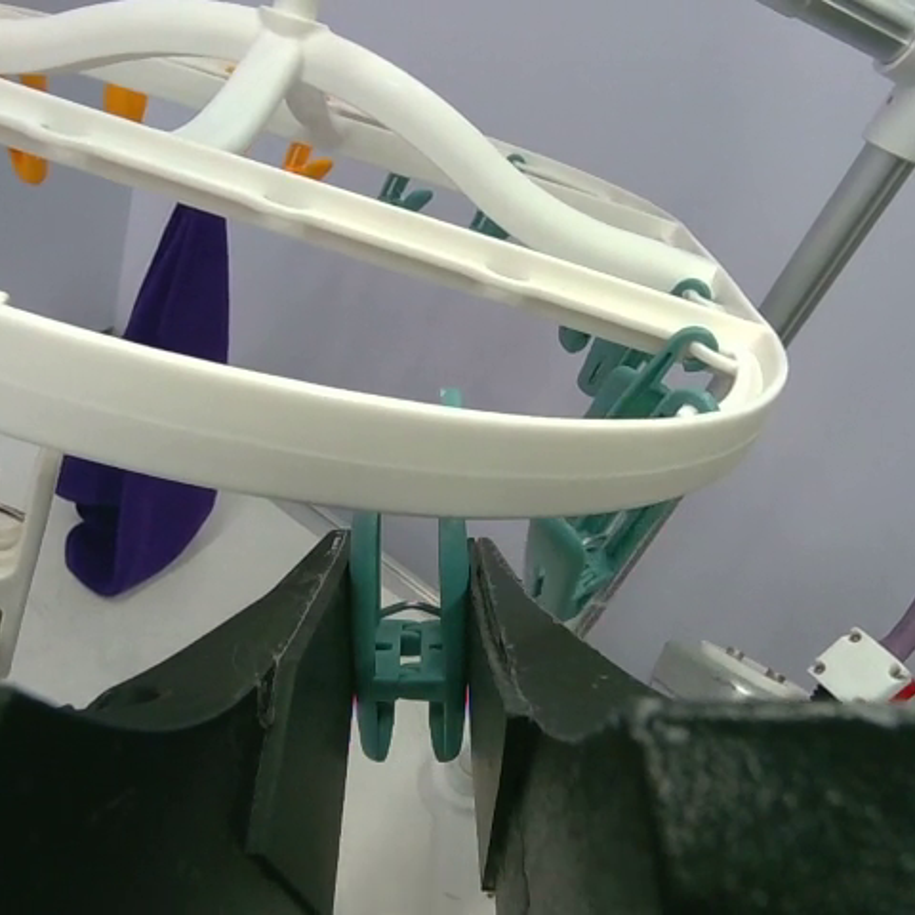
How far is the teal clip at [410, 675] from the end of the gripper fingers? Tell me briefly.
The fingertips are 3.0 cm from the teal clip at [410, 675].
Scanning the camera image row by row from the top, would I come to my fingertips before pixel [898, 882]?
Yes.
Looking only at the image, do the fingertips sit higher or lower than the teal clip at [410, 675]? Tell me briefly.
In the image, the fingertips appear higher than the teal clip at [410, 675].
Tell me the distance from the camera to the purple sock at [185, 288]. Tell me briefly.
Depth: 48.2 cm.
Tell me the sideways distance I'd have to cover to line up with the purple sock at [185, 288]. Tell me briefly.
About 16.0 cm to the left, I think.
